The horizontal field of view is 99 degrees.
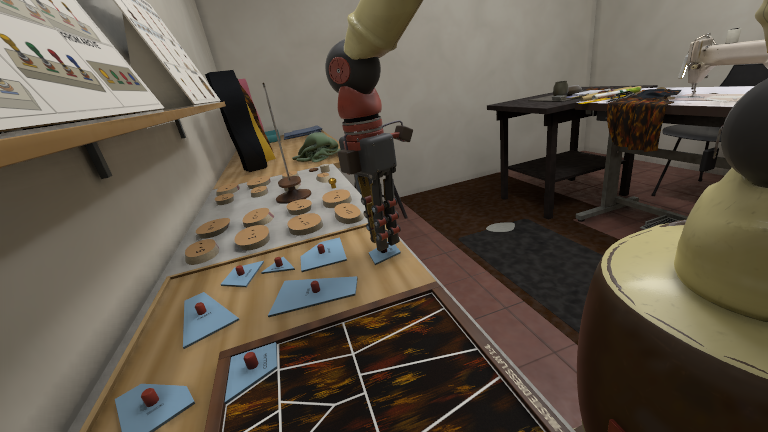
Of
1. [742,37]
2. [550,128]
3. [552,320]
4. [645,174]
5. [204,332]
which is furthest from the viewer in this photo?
[645,174]

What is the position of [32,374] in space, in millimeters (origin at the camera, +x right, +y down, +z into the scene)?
(-377, 170, 356)

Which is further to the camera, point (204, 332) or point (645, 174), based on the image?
point (645, 174)

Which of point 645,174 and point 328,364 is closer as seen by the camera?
point 328,364

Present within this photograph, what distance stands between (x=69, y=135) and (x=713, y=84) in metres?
3.565

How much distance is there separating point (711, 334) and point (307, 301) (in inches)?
19.22

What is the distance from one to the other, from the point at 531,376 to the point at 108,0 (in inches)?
66.37

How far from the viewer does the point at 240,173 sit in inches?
59.70

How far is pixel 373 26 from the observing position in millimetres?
428

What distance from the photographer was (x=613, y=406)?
443mm

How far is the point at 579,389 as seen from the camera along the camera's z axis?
1.785 ft

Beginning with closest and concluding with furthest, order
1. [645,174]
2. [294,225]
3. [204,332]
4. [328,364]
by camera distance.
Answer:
1. [328,364]
2. [204,332]
3. [294,225]
4. [645,174]

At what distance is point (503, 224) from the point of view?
2.307 meters

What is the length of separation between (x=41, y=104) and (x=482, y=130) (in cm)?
325.0

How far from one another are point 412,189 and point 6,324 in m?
2.912

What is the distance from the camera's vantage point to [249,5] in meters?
2.299

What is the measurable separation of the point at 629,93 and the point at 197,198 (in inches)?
88.41

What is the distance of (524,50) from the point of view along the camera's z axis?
9.974 ft

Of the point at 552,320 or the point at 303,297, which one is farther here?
the point at 552,320

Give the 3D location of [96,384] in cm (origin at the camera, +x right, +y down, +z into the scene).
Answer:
(-37.4, 21.9, 43.2)

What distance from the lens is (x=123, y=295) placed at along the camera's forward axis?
0.555 metres

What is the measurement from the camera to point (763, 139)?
0.315 metres

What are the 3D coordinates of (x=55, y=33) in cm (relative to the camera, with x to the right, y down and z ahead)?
(-33.0, -18.4, 33.4)
